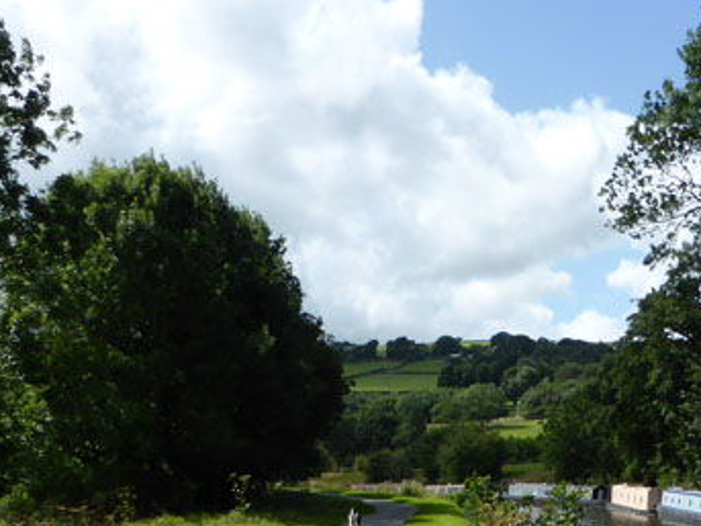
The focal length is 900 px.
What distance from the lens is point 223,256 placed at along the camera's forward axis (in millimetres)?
30751

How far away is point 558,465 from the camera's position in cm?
7375

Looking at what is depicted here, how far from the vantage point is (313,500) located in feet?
117

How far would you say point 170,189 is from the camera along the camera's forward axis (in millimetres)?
29914

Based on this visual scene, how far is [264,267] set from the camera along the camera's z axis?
108 ft

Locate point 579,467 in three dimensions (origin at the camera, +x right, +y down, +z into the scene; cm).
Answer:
(1927, 1717, 7234)

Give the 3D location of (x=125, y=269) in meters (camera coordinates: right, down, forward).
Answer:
(-6.19, 0.29, 26.74)

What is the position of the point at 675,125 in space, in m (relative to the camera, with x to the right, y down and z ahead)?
(11.54, -4.83, 31.14)

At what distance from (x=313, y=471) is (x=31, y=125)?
1992 centimetres

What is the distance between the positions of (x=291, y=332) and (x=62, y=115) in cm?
1572

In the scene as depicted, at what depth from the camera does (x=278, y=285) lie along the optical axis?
33.5 m

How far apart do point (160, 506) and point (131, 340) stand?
501 centimetres

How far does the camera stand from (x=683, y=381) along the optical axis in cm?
4954

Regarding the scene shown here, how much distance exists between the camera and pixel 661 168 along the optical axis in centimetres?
3206

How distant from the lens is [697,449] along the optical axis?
43.4 m

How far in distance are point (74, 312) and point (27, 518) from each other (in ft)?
13.2
